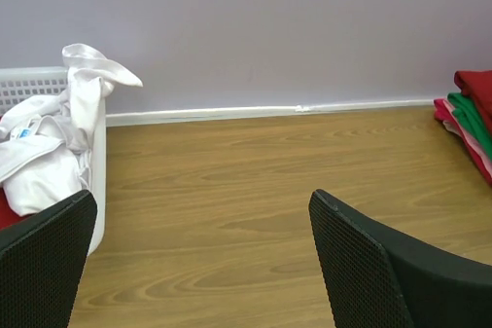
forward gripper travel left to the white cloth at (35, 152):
215 mm
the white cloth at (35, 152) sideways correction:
Left: 215 mm
